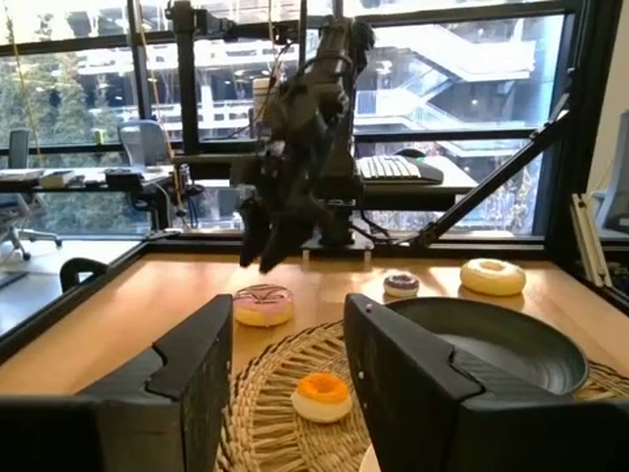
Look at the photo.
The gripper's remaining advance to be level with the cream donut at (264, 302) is 15.0 inches.
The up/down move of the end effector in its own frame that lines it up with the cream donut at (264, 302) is 7.9 inches down.
